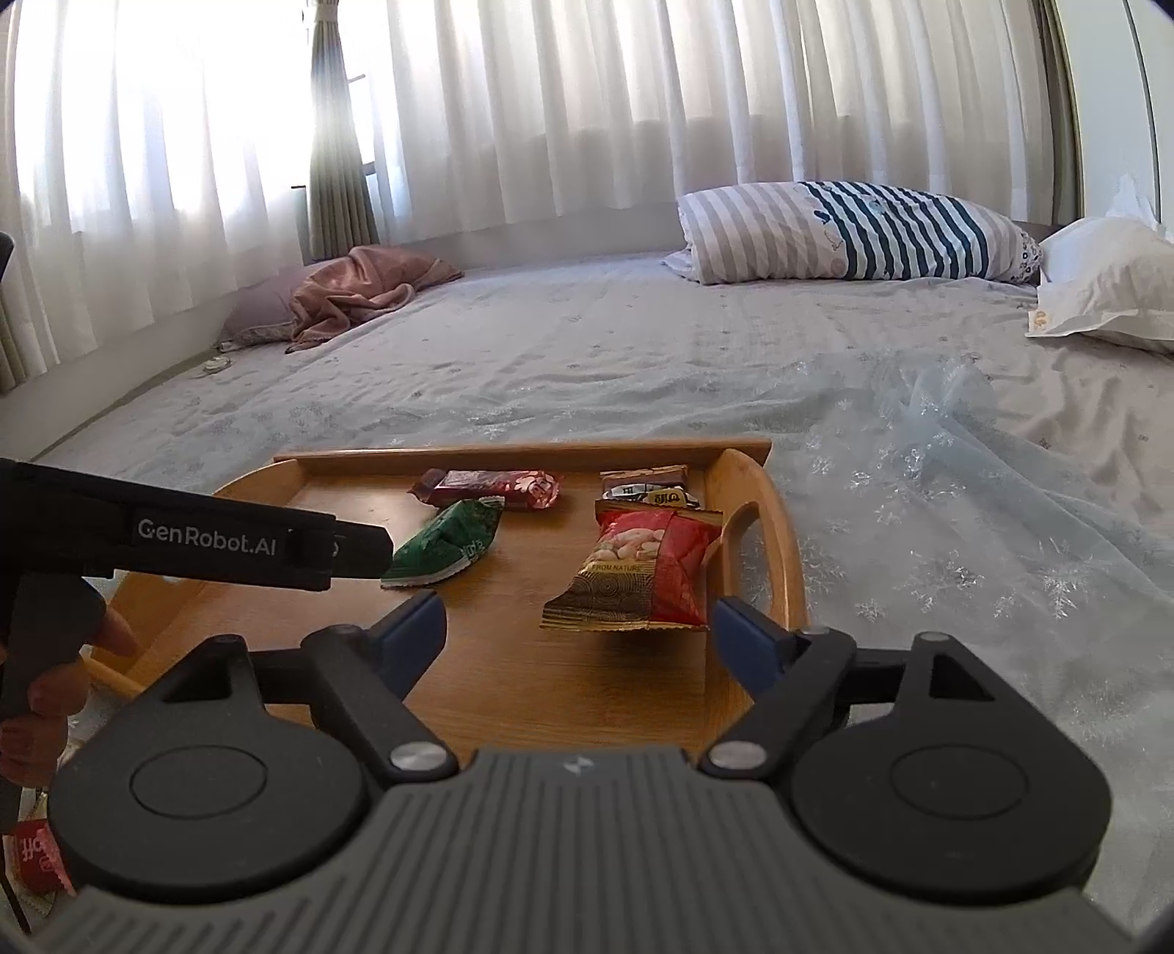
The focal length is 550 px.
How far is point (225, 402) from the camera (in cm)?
69.8
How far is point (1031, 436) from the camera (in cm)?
32.5
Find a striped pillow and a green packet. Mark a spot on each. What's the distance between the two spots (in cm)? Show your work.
Striped pillow: pixel (760, 230), depth ~ 99.1 cm
Green packet: pixel (454, 541), depth ~ 27.0 cm
Difference in the image plane ~ 66.6 cm
Depth difference = 99.1 - 27.0 = 72.1 cm
Straight-line distance = sqrt(difference in the image plane**2 + depth difference**2) = sqrt(66.6**2 + 72.1**2) = 98.2 cm
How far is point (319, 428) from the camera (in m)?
0.464
